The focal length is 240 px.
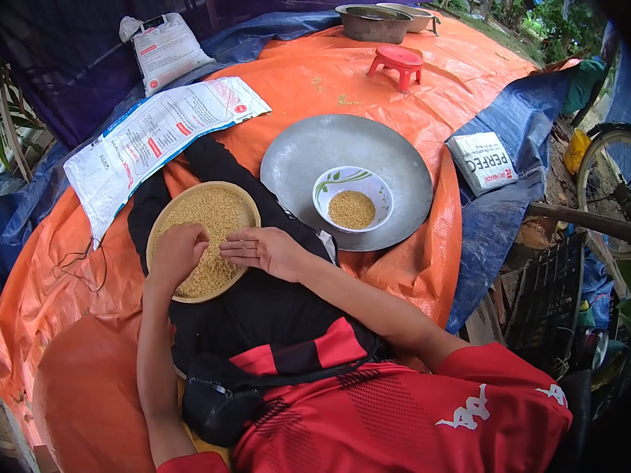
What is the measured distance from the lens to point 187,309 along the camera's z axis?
40.9cm

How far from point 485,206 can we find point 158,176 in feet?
3.188

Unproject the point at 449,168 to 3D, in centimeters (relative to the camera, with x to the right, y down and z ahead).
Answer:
(39.7, -19.4, 61.2)

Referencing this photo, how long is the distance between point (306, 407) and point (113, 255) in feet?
2.264

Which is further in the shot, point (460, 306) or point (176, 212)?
point (176, 212)

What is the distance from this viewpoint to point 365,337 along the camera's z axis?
357 millimetres

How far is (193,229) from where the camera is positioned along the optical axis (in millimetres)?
341

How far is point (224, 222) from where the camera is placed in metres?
0.468

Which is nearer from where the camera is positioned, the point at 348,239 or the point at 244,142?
the point at 348,239

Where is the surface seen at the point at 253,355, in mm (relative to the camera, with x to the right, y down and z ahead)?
(-87, 173, 314)

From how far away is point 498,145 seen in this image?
25.37 inches

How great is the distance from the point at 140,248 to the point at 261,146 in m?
0.478

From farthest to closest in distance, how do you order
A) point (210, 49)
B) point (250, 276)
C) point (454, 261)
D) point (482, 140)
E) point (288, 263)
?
1. point (210, 49)
2. point (482, 140)
3. point (454, 261)
4. point (250, 276)
5. point (288, 263)

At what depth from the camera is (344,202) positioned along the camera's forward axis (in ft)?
2.099

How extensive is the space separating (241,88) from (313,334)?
0.911 meters

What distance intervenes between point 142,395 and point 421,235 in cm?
66.2

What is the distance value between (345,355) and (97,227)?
2.876ft

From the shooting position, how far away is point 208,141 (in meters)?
0.651

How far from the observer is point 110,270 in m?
0.517

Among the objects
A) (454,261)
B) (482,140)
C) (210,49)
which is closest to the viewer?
(454,261)

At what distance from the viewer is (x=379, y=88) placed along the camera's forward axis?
33.21 inches

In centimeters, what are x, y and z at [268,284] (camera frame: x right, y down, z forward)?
(-7.7, 7.9, 38.5)

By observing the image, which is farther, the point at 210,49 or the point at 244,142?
the point at 210,49
